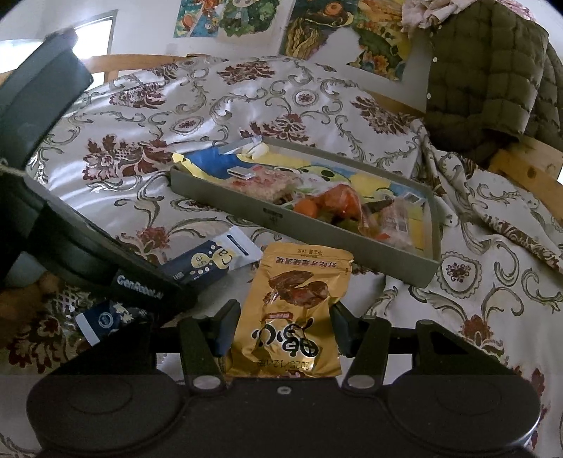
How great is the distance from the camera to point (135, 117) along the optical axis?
0.439 meters

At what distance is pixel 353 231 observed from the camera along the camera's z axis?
0.910 feet

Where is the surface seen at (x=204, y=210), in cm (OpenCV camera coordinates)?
(-9.5, -3.9, 30.1)

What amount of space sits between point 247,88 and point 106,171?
42.2cm

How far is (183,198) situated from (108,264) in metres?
0.260

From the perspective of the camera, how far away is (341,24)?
792mm

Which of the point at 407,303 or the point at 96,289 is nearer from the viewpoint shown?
the point at 96,289

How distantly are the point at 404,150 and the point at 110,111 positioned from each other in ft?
2.164

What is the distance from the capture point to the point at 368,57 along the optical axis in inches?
33.63

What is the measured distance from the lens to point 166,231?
0.828ft

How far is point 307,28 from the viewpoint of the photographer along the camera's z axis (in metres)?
0.829

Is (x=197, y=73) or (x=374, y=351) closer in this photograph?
(x=374, y=351)

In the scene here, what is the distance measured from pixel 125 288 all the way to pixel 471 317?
0.293 metres

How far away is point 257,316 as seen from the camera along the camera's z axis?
136 millimetres

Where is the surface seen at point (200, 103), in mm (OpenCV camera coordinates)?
(-198, -327, 532)

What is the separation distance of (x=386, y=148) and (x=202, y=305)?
0.538 m

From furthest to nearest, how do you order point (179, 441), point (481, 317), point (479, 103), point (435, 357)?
point (479, 103), point (481, 317), point (435, 357), point (179, 441)

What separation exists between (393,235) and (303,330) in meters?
0.180

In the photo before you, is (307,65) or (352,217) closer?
(352,217)

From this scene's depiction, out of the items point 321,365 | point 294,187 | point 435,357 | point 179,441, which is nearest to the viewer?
point 179,441

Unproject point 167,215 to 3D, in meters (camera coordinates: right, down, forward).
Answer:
(-0.129, -0.031, 0.271)

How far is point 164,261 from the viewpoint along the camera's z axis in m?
0.225

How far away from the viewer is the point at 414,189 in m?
0.428
